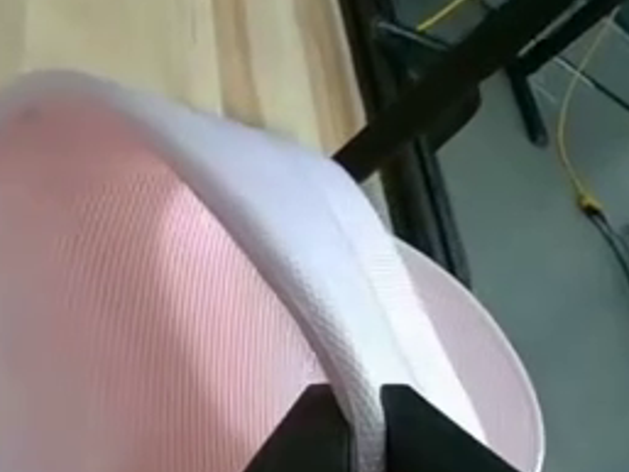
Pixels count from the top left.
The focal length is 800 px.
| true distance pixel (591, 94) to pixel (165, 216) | 3962 mm |
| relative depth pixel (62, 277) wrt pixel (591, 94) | -3667 mm |
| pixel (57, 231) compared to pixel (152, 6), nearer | pixel (57, 231) |
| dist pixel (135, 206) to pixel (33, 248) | 26 mm |
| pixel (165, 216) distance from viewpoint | 156 mm |
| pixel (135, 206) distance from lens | 157 mm |
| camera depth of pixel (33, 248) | 163 mm |
